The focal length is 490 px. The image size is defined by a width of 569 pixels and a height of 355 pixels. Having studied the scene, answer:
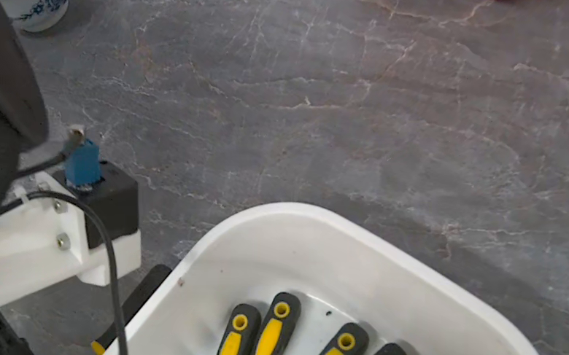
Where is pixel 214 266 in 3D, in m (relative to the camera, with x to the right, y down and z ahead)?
(-0.034, 0.041, 0.232)

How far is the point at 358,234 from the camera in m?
0.216

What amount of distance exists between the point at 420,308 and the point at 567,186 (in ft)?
0.415

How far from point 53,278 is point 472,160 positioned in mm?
238

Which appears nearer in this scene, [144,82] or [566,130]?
[566,130]

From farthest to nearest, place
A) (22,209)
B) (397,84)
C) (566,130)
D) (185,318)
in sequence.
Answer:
(397,84) → (566,130) → (185,318) → (22,209)

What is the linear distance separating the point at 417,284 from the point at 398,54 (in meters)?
0.194

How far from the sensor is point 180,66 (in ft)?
1.282

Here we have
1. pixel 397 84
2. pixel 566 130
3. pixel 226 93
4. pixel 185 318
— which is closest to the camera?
pixel 185 318

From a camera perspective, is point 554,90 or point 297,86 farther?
point 297,86

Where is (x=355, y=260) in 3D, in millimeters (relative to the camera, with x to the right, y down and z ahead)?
(32, 37, 225)

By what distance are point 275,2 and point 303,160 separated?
0.471ft

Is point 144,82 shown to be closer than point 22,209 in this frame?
No

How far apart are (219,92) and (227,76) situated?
0.015m

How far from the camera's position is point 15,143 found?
0.124 m

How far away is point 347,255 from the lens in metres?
0.227

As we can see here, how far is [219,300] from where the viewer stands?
0.814 ft

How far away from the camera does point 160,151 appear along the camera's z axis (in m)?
0.348

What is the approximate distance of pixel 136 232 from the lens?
0.232 m

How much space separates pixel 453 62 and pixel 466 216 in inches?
4.23

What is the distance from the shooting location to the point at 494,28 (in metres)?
0.357

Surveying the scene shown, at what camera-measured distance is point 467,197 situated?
29.1cm

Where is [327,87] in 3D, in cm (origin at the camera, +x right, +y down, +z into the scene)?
(2.7, -5.4, 35.5)
